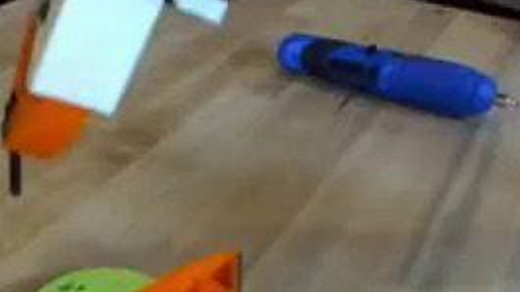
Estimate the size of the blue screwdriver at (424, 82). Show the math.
True size ≈ 23.9 cm
Endpoints: (279, 46), (515, 105)
Apparent size = √((515 − 279)² + (105 − 46)²) = 243 px
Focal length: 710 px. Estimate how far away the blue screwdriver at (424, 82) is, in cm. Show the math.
Depth = focal length × true size ÷ apparent size = 710 × 23.9 ÷ 243 = 69.8 cm
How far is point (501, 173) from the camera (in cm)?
59.0
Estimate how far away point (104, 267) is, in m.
0.46
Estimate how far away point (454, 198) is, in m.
0.55
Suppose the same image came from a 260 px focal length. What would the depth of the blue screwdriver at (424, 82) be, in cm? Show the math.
Depth = focal length × true size ÷ apparent size = 260 × 23.9 ÷ 243 = 25.6 cm
